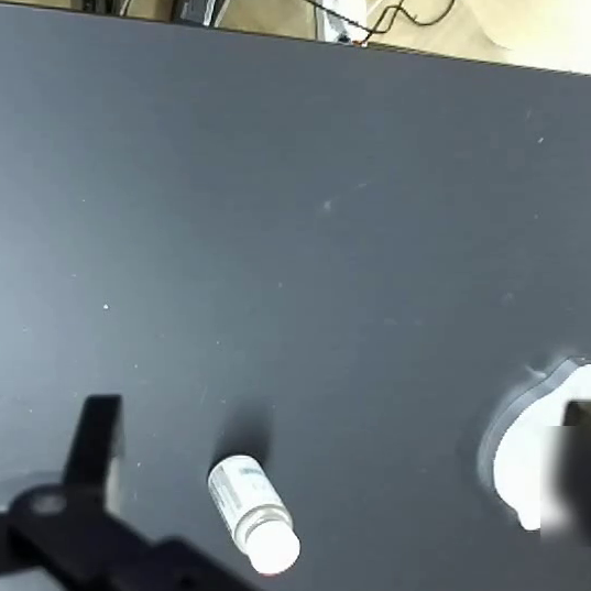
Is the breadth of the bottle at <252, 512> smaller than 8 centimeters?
yep
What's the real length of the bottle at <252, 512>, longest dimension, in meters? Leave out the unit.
0.113
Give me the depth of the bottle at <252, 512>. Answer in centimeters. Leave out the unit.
64.7
